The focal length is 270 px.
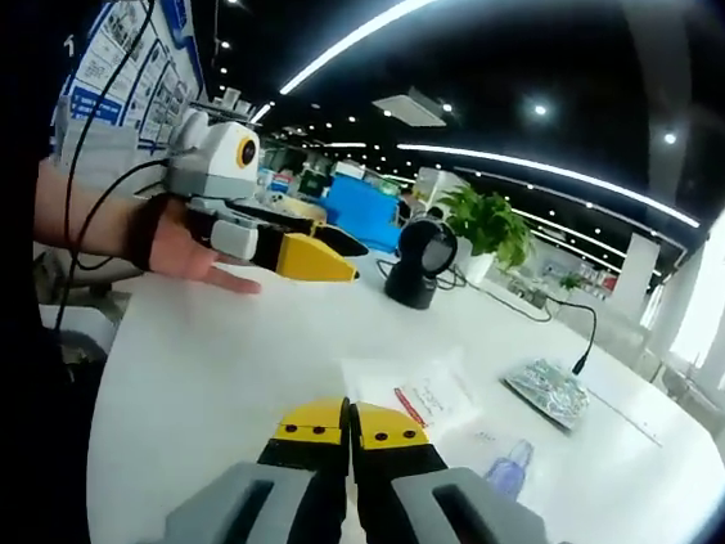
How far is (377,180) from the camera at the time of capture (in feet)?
2.208

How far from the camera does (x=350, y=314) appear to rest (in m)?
0.310

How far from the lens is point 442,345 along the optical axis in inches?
12.39

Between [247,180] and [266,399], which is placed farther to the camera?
[247,180]

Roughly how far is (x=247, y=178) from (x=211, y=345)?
5.70 inches

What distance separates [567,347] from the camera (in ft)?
1.671

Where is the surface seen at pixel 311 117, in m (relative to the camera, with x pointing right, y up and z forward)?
(-1.181, 3.582, 5.540)

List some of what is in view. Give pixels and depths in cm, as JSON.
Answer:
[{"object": "table", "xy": [192, 376], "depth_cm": 13.5}, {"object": "white sheet", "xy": [414, 396], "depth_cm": 18.7}]

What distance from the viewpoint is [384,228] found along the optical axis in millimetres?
731

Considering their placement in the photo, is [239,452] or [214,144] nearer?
[239,452]

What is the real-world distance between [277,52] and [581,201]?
19.145 feet

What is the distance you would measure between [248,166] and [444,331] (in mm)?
312

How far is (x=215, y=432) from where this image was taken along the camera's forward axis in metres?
0.108

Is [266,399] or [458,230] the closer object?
[266,399]

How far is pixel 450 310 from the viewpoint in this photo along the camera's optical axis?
0.465 metres

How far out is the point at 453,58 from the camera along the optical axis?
7.457 ft

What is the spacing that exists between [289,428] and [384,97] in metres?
4.596

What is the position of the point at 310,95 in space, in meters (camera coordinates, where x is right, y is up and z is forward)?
(-1.069, 3.607, 4.678)
